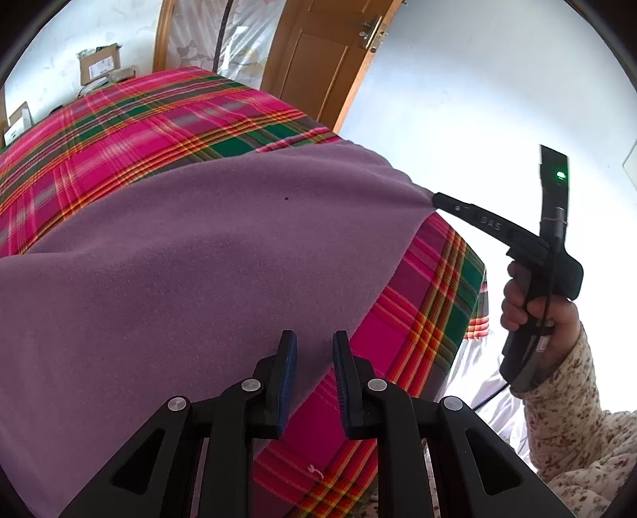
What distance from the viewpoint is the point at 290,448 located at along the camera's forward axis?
10.6cm

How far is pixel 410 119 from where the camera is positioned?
96.1 cm

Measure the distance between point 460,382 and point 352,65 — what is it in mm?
1130

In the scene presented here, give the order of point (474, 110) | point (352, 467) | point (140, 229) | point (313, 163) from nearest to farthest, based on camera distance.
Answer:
point (352, 467)
point (140, 229)
point (313, 163)
point (474, 110)

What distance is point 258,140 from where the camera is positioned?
0.792 ft

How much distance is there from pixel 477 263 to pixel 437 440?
25.9cm

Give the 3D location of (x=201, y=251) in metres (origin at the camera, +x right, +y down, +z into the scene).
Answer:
(-0.069, -0.013, 0.135)

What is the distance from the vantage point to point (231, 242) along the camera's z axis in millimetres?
144

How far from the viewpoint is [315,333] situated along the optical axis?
136 millimetres

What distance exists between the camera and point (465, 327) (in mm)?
192

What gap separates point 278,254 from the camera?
0.151 metres

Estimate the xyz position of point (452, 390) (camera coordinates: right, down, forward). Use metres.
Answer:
(0.253, 0.218, 0.372)

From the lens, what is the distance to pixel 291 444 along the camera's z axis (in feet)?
0.352

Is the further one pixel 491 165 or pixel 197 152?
pixel 491 165

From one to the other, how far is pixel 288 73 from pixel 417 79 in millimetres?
777

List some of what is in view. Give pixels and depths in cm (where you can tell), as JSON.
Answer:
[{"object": "purple fleece garment", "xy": [191, 255], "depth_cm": 13.1}, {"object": "pink plaid cover", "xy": [131, 119]}]

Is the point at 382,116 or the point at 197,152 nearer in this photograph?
the point at 197,152

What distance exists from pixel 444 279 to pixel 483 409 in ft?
1.237
